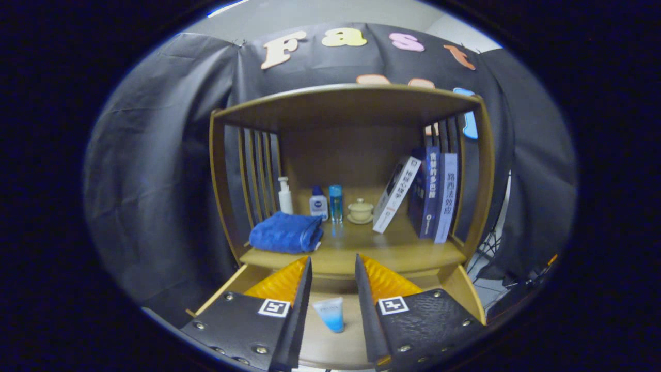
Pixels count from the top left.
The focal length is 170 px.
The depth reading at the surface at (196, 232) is 0.549 m.
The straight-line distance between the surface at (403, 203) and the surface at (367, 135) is 0.312 m.
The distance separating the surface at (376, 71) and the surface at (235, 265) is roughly 1.298 m.
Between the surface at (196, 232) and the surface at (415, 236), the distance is 0.856 m.
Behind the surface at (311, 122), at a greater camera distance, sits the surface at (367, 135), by 0.101 m.
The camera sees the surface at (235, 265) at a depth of 0.711 m.
